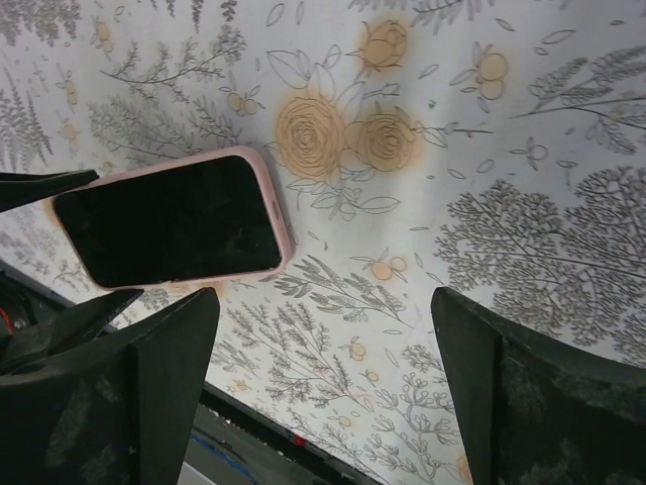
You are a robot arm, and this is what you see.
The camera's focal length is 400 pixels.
[request] Give the along-axis distance from the fingertip plane to the pink phone case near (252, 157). In centimeters, please. Answer in a sentence.
[reply] In the pointing direction, the distance still to close between the jaws and the pink phone case is 8.8 cm.
[request] Align with the pink phone case: left or right? Answer in a sentence.
[reply] Relative to my fingers, the pink phone case is on my left.
